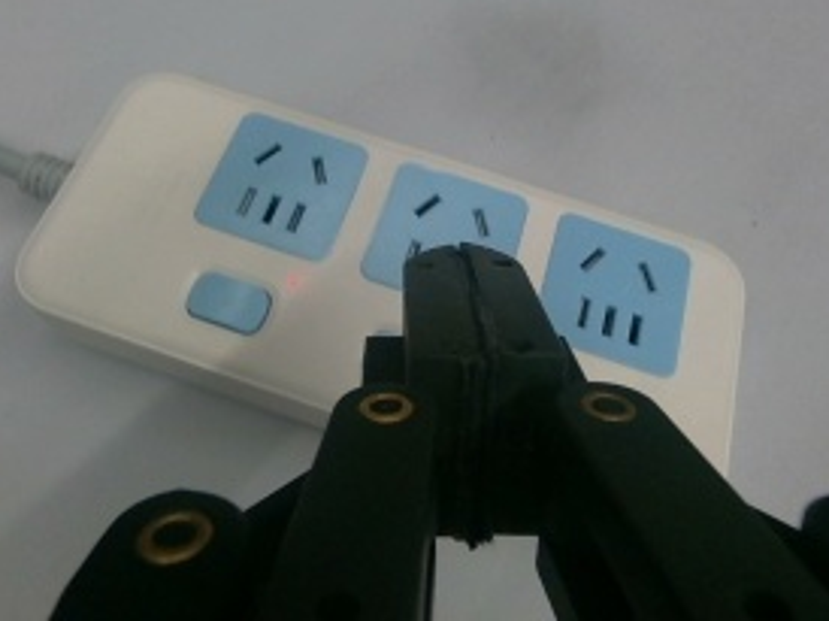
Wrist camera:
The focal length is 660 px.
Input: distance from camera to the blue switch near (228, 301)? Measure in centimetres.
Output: Approximately 14.8 centimetres.
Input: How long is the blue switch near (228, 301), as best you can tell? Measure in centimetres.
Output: Around 1.8 centimetres, longest side.
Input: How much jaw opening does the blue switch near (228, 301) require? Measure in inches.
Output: roughly 0.4 inches
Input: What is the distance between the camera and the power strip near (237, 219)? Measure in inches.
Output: Maybe 6.1 inches.
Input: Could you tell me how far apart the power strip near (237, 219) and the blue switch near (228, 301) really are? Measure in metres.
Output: It comes to 0.020 metres.
